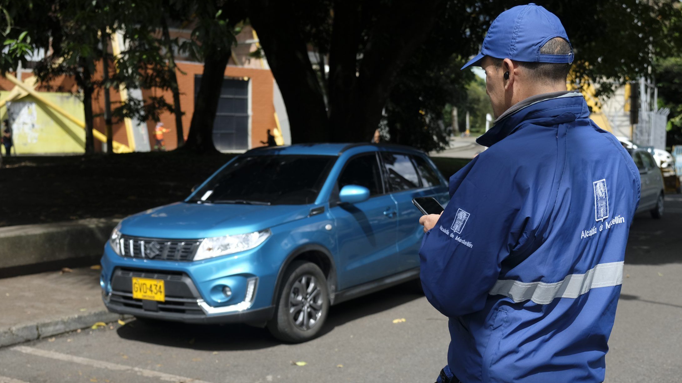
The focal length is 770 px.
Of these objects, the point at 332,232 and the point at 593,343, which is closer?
the point at 593,343

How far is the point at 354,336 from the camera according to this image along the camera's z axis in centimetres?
683

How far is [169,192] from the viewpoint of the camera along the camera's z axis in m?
14.0

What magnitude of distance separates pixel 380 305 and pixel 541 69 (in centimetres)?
625

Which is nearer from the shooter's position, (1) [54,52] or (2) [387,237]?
(2) [387,237]

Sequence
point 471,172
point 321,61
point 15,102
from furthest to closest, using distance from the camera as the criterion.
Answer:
point 15,102 > point 321,61 > point 471,172

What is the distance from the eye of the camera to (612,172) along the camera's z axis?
2.07 metres

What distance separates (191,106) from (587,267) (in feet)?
134

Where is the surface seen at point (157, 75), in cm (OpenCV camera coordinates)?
(-499, -315, 2119)

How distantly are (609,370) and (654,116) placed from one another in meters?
38.4

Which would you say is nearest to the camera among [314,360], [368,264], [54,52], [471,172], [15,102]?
[471,172]

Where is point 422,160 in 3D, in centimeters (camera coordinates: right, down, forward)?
(91, -34, 855)

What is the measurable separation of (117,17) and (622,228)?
7216mm

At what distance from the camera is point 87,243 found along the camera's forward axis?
9621 mm

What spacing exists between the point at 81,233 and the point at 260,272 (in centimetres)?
425

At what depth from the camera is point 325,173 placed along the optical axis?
7.26 meters

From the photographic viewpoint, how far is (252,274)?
6.15 metres

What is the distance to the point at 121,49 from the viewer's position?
3869cm

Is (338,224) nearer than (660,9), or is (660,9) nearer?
(338,224)

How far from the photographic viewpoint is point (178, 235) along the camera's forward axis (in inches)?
247

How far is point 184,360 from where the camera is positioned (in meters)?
6.12

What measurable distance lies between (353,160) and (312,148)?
46 cm

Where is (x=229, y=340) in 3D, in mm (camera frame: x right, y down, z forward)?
(-970, 1305, 6738)
